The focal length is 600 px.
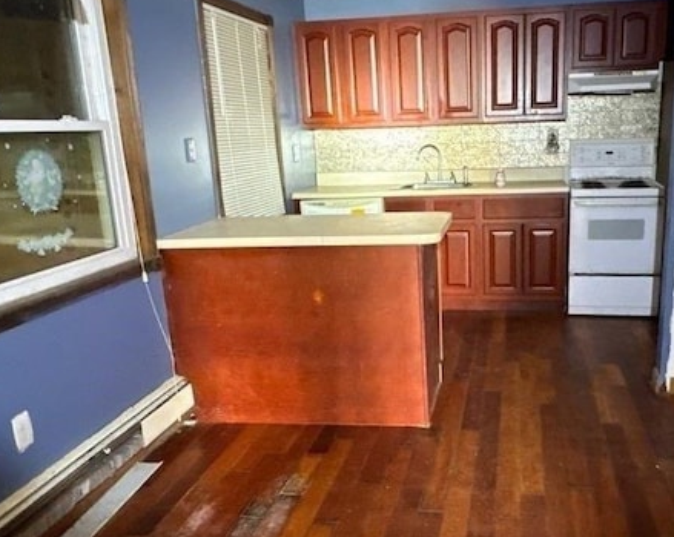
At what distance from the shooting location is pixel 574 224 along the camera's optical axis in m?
3.86

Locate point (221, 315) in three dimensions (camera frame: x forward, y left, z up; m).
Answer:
(2.73, 0.52, -0.21)

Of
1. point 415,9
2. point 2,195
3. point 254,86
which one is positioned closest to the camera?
point 2,195

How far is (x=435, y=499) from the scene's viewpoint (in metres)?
2.14

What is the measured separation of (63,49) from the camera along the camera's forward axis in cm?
231

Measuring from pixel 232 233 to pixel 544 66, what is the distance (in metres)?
2.59

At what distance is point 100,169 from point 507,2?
3.13 m

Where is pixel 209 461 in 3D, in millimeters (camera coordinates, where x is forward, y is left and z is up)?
(2522, 522, -791)

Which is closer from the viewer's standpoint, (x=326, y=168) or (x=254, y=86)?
(x=254, y=86)

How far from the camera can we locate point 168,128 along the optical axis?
2724 millimetres

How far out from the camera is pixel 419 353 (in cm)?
258

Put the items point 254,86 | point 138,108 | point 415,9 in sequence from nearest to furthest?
1. point 138,108
2. point 254,86
3. point 415,9

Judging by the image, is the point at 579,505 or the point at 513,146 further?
the point at 513,146

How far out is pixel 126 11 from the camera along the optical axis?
2.40 m

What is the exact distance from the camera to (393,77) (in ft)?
13.9

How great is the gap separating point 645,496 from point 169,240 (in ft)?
6.94

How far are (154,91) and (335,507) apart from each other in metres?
1.86

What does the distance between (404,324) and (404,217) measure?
0.56 m

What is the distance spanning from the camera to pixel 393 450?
2.50 metres

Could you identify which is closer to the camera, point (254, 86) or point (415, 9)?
point (254, 86)

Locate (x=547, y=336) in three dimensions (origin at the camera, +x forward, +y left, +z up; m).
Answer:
(3.69, -1.31, -0.42)

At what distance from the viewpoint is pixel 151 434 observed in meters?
2.61

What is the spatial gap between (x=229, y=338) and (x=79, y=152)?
39.7 inches
